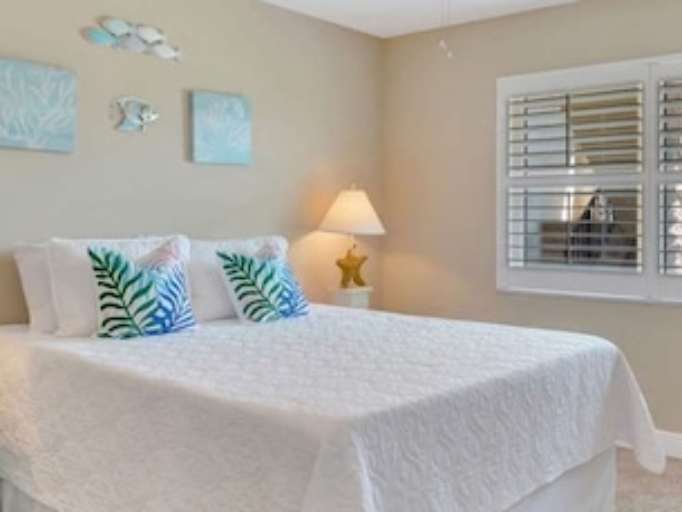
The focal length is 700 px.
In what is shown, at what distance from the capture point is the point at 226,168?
4.08 meters

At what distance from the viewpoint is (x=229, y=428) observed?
6.20 feet

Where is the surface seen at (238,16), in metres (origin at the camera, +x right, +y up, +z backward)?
(-0.55, 1.35, -4.07)

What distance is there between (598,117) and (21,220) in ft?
9.58

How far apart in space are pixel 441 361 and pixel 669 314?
1.84m

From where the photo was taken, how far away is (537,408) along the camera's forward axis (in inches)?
87.6

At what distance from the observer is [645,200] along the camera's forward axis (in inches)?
141

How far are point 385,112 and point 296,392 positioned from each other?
3.26 metres

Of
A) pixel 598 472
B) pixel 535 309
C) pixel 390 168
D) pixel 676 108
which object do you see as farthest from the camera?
pixel 390 168

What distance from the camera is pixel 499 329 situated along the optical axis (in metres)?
2.87

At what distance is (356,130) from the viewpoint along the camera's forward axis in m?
4.75

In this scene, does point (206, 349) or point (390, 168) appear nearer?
point (206, 349)

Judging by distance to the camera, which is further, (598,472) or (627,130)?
(627,130)

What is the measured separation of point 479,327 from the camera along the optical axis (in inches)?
115

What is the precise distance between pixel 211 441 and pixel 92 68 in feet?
7.45

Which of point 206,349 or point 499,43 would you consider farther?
point 499,43

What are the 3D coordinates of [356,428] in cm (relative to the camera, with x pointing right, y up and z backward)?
(5, -41, -168)

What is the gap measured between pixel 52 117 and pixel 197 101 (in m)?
0.74

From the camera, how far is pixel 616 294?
3.71 meters

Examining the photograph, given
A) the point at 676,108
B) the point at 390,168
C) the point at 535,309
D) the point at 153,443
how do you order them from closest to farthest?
the point at 153,443
the point at 676,108
the point at 535,309
the point at 390,168

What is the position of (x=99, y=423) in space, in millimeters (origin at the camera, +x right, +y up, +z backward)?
(-734, -523, -2370)

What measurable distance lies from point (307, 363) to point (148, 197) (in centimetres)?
176

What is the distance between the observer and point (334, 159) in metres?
4.62
